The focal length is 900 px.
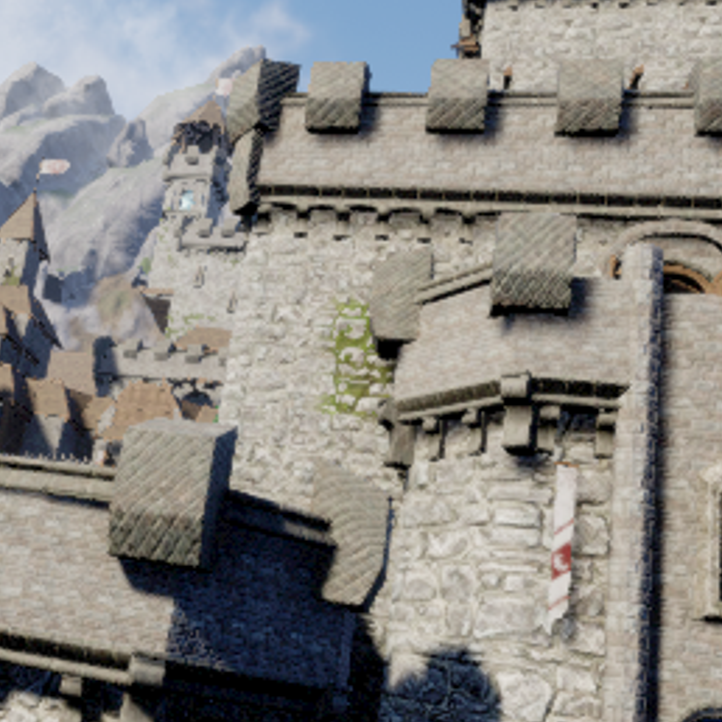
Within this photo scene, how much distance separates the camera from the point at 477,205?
2269 cm

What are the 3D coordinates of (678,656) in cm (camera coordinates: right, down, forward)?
(513, 497, 1591)

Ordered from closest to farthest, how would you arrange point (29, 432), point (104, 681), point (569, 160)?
1. point (104, 681)
2. point (569, 160)
3. point (29, 432)

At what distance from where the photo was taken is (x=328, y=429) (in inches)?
833

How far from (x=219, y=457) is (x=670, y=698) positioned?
8.75 m

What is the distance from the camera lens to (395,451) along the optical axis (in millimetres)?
19209

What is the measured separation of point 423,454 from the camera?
1905 centimetres

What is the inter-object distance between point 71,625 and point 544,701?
27.2 ft

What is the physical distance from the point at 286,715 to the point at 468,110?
50.1 feet

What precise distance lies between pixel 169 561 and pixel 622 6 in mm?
32888

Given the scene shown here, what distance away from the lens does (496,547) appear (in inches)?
665

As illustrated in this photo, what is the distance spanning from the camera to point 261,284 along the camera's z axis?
2260cm

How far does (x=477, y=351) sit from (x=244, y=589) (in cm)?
736

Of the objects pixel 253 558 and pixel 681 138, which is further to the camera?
pixel 681 138

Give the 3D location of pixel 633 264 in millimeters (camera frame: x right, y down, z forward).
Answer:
(4845, -1712, 17950)

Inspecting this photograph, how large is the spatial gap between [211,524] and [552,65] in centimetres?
2962

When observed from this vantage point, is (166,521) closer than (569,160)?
Yes

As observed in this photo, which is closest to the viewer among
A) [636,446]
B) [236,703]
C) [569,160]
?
[236,703]

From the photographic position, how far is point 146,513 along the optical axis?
12.0 metres

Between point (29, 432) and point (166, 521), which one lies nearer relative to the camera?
point (166, 521)

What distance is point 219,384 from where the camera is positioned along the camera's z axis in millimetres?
78713

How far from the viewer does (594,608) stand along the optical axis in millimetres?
16274

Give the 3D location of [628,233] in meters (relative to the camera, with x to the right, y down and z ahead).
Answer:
(5.90, -2.84, 22.34)
